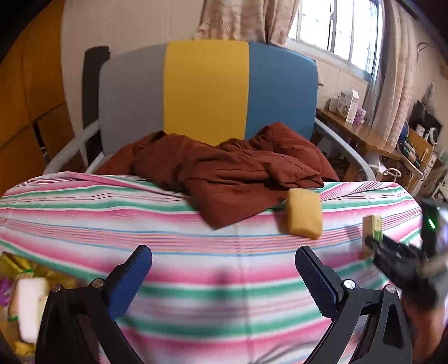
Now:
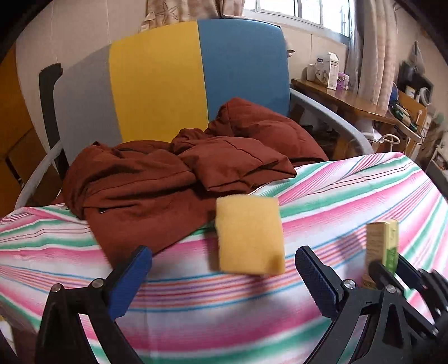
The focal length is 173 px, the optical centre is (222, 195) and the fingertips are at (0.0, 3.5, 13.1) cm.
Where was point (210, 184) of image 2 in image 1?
[281, 181]
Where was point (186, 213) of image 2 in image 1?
[265, 196]
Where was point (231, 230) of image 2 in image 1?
[299, 207]
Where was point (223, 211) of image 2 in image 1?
[294, 196]
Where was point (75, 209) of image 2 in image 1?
[176, 179]
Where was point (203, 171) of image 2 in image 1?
[276, 172]
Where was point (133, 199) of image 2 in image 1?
[233, 180]
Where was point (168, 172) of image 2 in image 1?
[254, 168]
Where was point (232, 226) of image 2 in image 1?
[299, 205]
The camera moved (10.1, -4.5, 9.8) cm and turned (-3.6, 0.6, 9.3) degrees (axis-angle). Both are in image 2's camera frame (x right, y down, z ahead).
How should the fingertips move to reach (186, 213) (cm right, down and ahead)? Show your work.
Match in image 1: (265, 196)
Lens distortion: small
Corrected for the turn = (265, 196) rotated by (3.6, -0.6, -9.3) degrees = (262, 178)
Shift in x = 262 - 186 = 76 px
Pixels from centre = 262 - 222 = 40 px
Depth = (focal length * move right - pixels from centre * move ahead) / shift = (173 * 10.1 - 40 * 9.8) / 76 = (1747.3 - 392) / 76 = 1355.3 / 76 = 17.8 cm
Right of the camera = (x - centre x) * depth / focal length = (186 - 222) * 17.8 / 173 = -3.7 cm
Down from the camera = (y - centre y) * depth / focal length = (213 - 195) * 17.8 / 173 = 1.9 cm
From the fingertips = (right, down, depth) - fingertips = (-3.7, 1.9, 17.8) - (0.0, 3.5, 13.1) = (-3.7, -1.6, 4.7) cm
Is that point where the fingertips would close? no
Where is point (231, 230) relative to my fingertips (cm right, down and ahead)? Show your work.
Match in image 1: (299, 207)
Lens distortion: too large to triangulate
Estimated depth ≈ 13.7 cm
Right of the camera = (x - centre x) * depth / focal length = (231 - 222) * 13.7 / 173 = 0.7 cm
Down from the camera = (y - centre y) * depth / focal length = (230 - 195) * 13.7 / 173 = 2.8 cm
From the fingertips = (right, down, depth) - fingertips = (0.7, 2.8, 13.7) - (0.0, 3.5, 13.1) = (0.7, -0.7, 0.6) cm
Is that point where the fingertips would close? maybe
